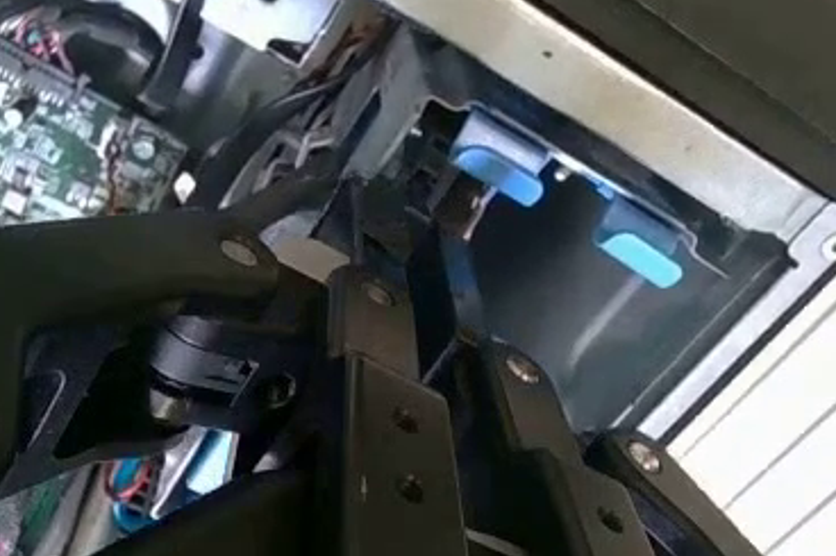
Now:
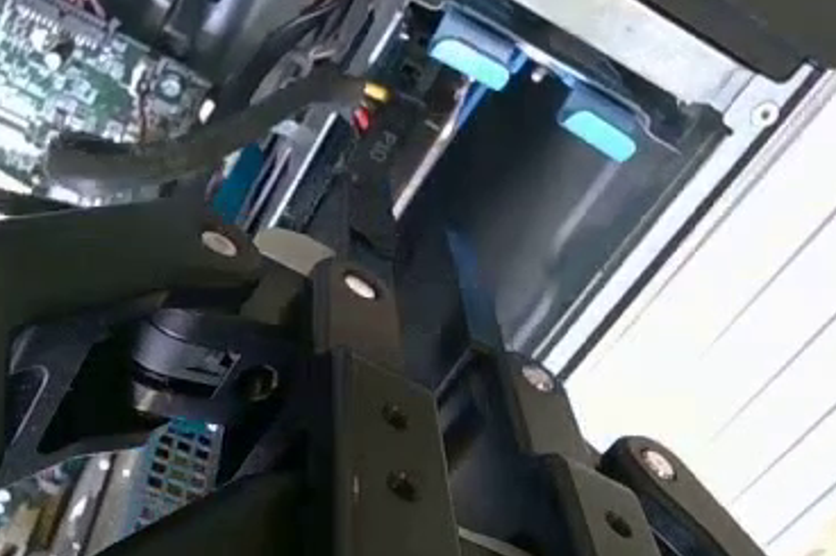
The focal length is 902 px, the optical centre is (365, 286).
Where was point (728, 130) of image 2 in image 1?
[792, 262]
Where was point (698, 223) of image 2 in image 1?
[749, 360]
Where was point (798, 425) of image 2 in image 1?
[795, 511]
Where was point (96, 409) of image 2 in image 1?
on the gripper
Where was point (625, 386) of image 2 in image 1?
hidden
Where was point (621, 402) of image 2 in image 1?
hidden
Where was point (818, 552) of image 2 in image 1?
out of view
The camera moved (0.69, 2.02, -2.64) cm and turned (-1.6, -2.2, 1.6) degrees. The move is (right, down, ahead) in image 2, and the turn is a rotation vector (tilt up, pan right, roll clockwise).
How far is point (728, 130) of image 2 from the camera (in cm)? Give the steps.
In image 1: (792, 262)
Lens distortion: small
Corrected for the turn = (792, 262) rotated by (1.6, 2.2, -1.6) degrees = (835, 223)
Parallax in x = 835 − 728 = 107 px
Pixels from centre = 835 − 365 = 470 px
Depth = (focal length × move right − pixels from centre × move ahead) / parallax = (902 × 0.69 − 470 × (-2.64)) / 107 = (622.38 − (-1240.8)) / 107 = 1863.18 / 107 = 17.4 cm
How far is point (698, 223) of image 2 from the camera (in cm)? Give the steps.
In image 1: (749, 360)
Lens distortion: small
Corrected for the turn = (749, 360) rotated by (1.6, 2.2, -1.6) degrees = (791, 324)
Parallax in y = 324 − 223 = 101 px
Pixels from centre = 324 − 286 = 38 px
Depth = (focal length × move down − pixels from centre × move ahead) / parallax = (902 × 2.02 − 38 × (-2.64)) / 101 = (1822.04 − (-100.32)) / 101 = 1922.36 / 101 = 19.0 cm
